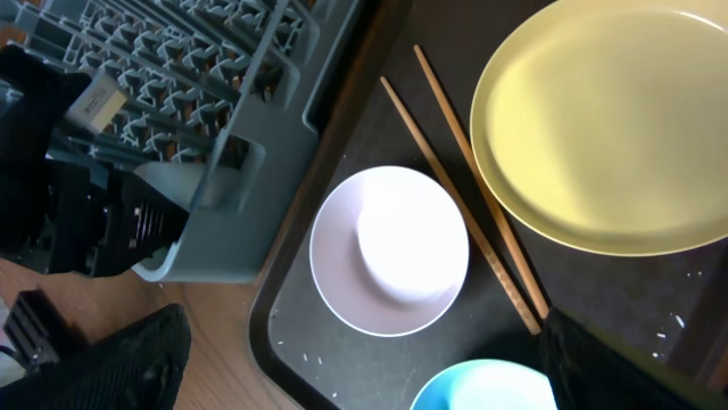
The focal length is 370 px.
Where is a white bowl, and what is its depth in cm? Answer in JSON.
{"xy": [388, 222], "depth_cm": 31.1}
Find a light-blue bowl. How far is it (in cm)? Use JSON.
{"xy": [496, 385], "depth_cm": 25.2}
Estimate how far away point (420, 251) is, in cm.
29.6
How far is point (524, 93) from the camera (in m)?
0.28
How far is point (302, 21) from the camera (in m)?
0.29
